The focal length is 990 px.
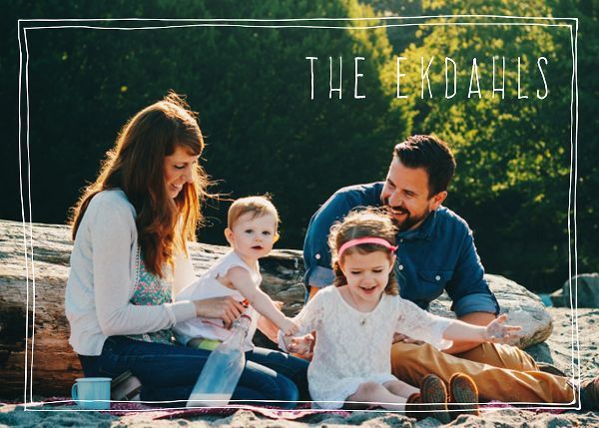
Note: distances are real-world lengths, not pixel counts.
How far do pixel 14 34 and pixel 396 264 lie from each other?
8.18 meters

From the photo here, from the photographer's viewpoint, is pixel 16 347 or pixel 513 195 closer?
pixel 16 347

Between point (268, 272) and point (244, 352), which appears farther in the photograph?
point (268, 272)

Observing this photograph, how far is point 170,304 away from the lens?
14.3 feet

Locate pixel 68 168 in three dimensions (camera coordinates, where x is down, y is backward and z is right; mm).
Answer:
(-552, -11836, -2777)

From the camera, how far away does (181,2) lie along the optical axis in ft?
43.7

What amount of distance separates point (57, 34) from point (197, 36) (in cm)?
178

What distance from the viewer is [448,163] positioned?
5117 millimetres

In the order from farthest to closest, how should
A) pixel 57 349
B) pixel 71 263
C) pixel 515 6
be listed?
pixel 515 6 → pixel 57 349 → pixel 71 263

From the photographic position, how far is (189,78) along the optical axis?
12.3 metres

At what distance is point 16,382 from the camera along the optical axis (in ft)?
16.6

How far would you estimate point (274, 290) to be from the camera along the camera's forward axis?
5.94 metres

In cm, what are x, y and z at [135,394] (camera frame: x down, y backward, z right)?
(80, -436, -73)

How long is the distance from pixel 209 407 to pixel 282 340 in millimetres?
474

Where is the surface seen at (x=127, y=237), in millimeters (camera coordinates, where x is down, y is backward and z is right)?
(103, -4215, -737)

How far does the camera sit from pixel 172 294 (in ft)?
15.0

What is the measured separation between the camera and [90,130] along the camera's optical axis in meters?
12.0

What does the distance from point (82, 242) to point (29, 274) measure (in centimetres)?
100

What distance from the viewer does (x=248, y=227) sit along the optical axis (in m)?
4.62

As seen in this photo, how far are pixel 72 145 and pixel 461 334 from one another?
8.11 m

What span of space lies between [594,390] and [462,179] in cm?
1143

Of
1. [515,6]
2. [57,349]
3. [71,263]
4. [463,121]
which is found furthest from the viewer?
[515,6]

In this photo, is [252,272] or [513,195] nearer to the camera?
[252,272]
